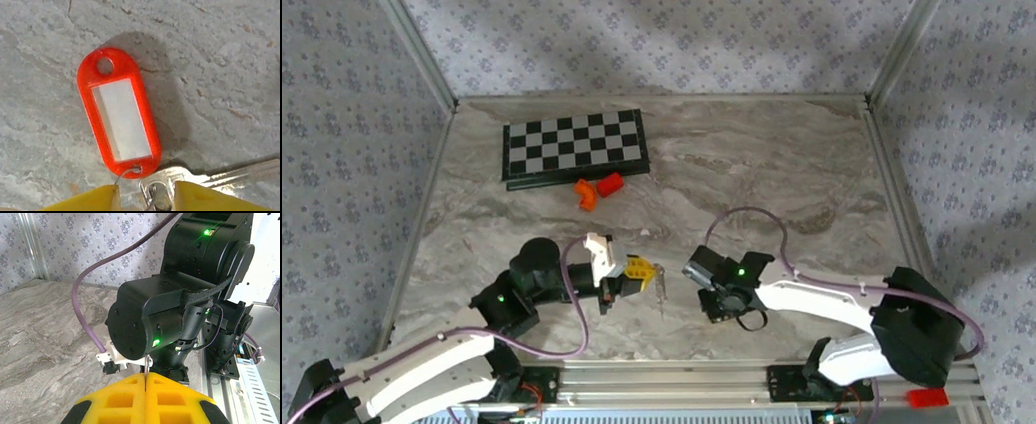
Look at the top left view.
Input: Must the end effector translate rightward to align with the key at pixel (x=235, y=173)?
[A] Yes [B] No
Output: A
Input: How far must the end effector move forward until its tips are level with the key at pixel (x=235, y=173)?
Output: 1.7 cm
